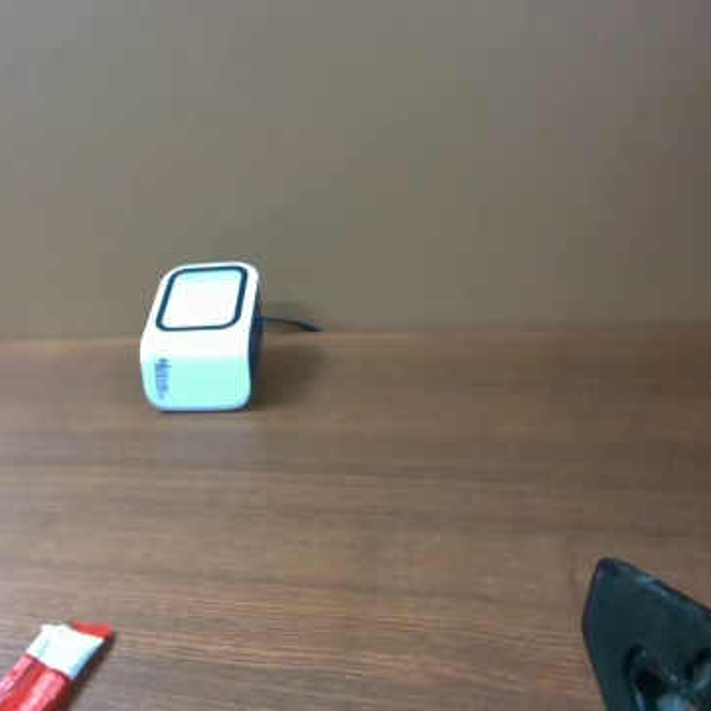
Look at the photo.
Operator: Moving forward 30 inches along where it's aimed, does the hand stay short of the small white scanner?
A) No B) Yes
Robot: A) No
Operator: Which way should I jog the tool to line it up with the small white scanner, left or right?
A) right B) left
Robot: B) left
